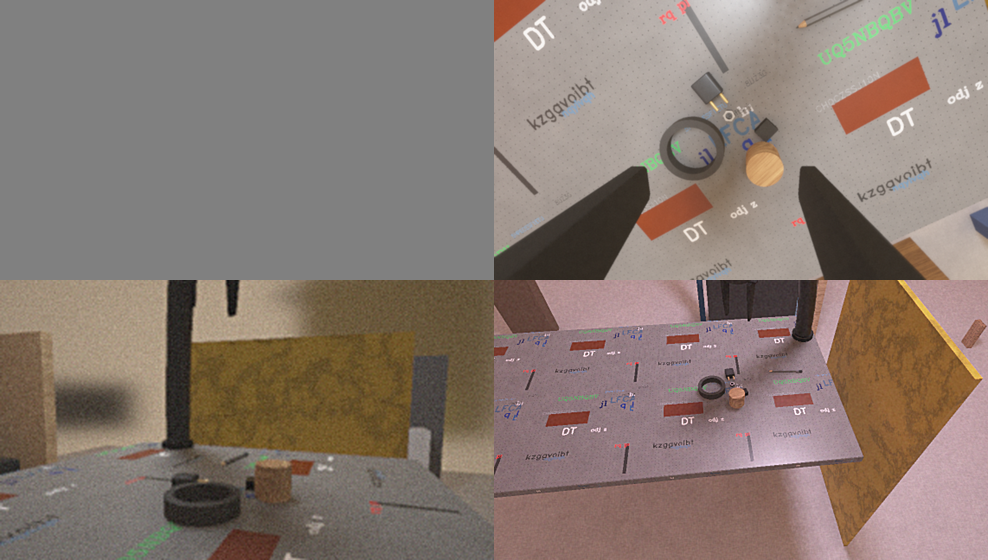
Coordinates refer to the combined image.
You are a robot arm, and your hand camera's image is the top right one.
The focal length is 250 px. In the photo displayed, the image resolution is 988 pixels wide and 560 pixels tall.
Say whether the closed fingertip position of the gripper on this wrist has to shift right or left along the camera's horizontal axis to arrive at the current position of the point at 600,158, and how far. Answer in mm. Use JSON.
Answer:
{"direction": "left", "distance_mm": 224}

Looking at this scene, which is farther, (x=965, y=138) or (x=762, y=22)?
(x=965, y=138)

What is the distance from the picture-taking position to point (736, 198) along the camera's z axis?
0.44 meters

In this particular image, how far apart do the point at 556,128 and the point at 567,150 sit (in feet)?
0.13

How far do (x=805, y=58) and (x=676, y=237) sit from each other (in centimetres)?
37.7

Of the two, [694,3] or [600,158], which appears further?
[600,158]

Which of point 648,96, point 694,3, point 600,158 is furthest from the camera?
point 600,158

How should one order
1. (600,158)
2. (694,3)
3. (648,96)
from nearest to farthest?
(694,3), (648,96), (600,158)

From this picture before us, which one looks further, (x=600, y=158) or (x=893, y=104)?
(x=600, y=158)

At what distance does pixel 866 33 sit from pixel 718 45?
0.21 meters

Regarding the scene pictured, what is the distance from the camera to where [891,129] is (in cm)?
39.8

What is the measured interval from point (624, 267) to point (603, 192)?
0.49 m

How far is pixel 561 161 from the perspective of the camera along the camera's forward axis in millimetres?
418

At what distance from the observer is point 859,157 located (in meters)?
0.41

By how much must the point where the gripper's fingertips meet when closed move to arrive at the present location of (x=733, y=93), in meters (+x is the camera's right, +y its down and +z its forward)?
(-0.003, -0.090, 0.265)

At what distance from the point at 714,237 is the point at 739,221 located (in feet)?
0.19

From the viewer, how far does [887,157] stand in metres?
0.41

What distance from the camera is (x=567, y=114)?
39.4 cm

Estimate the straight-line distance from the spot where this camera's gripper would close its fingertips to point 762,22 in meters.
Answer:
0.30

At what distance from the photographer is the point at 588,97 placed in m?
0.39

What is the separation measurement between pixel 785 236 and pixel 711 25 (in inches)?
14.66

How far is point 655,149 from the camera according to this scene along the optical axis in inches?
16.16

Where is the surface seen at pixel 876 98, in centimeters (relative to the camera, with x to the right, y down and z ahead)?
(20.7, -6.2, 38.3)

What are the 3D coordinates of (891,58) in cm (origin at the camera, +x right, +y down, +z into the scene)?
(21.8, -11.7, 36.6)

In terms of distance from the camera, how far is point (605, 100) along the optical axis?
38.7 cm

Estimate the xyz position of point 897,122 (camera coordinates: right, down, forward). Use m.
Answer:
(0.245, -0.027, 0.394)
